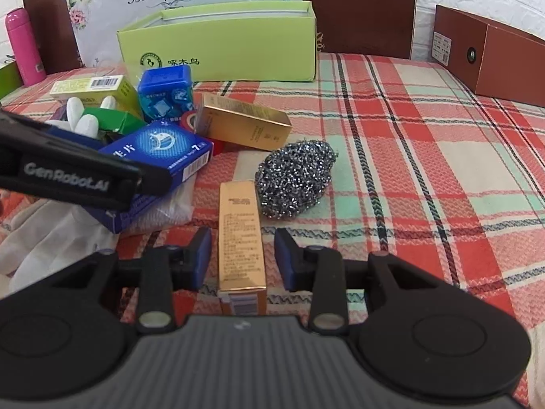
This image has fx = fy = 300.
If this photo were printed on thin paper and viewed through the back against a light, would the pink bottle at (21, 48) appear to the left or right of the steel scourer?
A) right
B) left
A) right
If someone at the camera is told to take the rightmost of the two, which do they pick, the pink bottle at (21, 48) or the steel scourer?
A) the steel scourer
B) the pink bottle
A) the steel scourer
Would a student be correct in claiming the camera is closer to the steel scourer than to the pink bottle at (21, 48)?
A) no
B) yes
B) yes
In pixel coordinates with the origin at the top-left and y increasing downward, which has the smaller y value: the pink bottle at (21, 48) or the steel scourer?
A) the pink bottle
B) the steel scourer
A) the pink bottle
